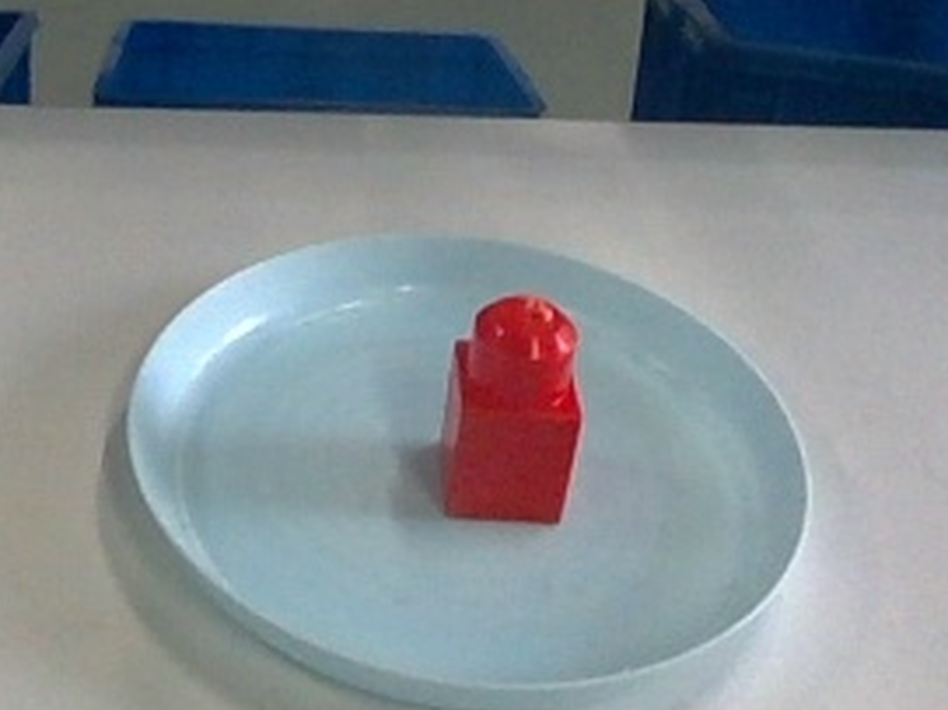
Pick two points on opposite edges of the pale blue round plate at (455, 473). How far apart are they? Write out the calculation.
Actual size ≈ 17.6 cm
Edge pixels: (134, 473), (802, 473)
Apparent size = 802 - 134 = 668 px
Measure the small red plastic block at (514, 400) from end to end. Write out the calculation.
Actual size ≈ 5.9 cm
Edge pixels: (503, 517), (525, 298)
Apparent size = sqrt((525 - 503)^2 + (517 - 298)^2) = 220 px
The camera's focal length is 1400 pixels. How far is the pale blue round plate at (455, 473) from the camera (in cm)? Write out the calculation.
Distance from the camera = focal length * actual size / apparent size = 1400 * 17.6 / 668 = 36.9 cm
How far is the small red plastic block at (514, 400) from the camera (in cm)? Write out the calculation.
Distance from the camera = focal length * actual size / apparent size = 1400 * 5.9 / 220 = 37.5 cm
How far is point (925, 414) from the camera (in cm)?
42.0
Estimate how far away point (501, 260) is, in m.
0.452
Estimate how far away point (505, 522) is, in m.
0.367
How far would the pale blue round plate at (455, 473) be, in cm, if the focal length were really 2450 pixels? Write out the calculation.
Distance from the camera = focal length * actual size / apparent size = 2450 * 17.6 / 668 = 64.6 cm
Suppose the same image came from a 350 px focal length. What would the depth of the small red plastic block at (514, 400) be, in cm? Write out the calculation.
Distance from the camera = focal length * actual size / apparent size = 350 * 5.9 / 220 = 9.4 cm
